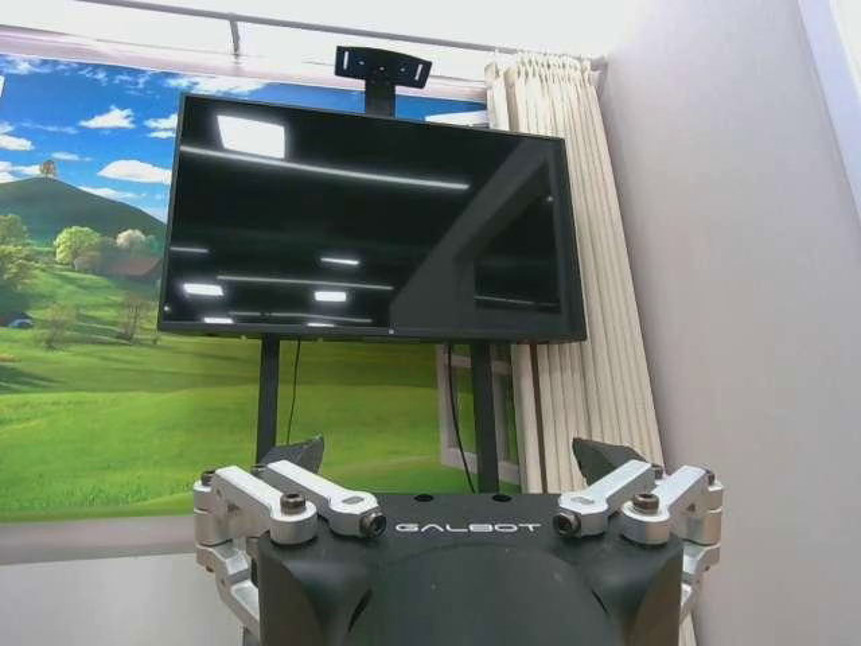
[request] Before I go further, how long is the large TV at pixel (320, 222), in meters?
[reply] Probably 0.945m.
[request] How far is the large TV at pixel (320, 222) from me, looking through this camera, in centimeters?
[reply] Somewhere near 118.1cm.
